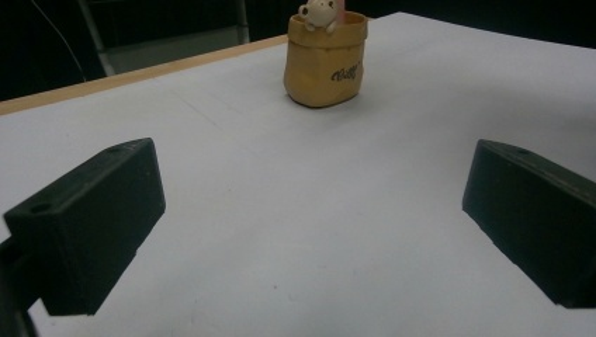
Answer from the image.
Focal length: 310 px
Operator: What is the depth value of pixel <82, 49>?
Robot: 136.8 cm
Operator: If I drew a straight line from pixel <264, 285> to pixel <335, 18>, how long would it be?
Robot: 22.3 cm
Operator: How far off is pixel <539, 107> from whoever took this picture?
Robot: 31.4 cm
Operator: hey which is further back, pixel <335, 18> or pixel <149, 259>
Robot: pixel <335, 18>
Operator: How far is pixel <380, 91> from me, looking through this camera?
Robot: 34.3 cm
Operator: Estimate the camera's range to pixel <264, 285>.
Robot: 15.8 cm
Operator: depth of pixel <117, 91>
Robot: 34.4 cm
